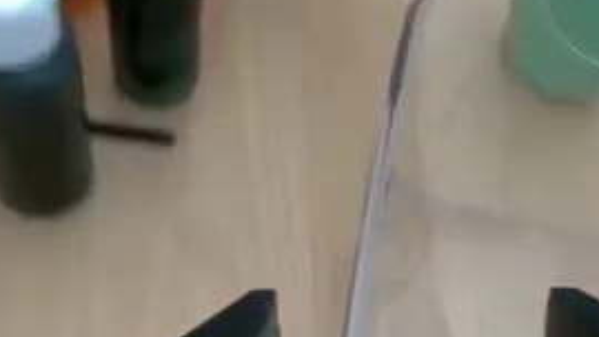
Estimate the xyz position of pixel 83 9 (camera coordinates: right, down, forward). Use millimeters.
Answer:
(-87, -64, 302)

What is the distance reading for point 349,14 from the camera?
331mm

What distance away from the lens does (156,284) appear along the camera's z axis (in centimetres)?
24.8

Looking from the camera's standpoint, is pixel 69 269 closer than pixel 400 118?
Yes

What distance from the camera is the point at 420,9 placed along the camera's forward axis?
13.43 inches

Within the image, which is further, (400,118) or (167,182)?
(400,118)

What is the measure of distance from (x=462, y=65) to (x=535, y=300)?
114 mm

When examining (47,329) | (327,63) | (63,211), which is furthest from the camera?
(327,63)

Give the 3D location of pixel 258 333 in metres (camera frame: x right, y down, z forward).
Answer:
(-0.005, 0.021, 0.089)

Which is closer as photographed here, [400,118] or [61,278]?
[61,278]

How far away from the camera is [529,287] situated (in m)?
0.270

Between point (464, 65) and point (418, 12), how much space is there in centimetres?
3.6

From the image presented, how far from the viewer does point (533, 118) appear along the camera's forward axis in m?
0.316

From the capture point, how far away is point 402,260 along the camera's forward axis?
0.878 ft

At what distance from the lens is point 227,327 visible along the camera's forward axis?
9.0 centimetres

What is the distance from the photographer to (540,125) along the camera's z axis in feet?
1.031

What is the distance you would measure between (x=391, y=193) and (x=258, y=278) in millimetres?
65

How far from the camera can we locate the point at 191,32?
25.7 centimetres

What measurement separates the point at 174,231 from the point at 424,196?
98 mm

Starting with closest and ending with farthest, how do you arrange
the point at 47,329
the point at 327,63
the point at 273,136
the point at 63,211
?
the point at 47,329 < the point at 63,211 < the point at 273,136 < the point at 327,63

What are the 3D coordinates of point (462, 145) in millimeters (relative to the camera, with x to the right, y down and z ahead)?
(69, -10, 302)

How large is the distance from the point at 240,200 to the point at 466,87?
0.388ft

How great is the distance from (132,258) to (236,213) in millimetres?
40
